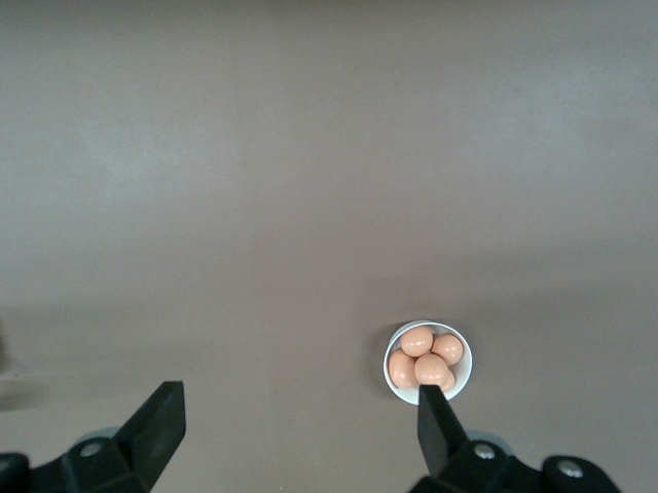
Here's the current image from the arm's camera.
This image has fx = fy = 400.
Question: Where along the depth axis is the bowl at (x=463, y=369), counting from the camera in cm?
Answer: 53.8

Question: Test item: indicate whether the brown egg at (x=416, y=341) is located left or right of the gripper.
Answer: right

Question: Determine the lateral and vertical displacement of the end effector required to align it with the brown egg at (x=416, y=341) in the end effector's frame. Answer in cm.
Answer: right: 12.6, down: 10.3

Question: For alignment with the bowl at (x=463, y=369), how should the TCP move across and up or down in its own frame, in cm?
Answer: right: 19.3, down: 14.7

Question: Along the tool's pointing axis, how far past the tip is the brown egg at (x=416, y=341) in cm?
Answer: 34.6

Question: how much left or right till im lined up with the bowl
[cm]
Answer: right: 19.3

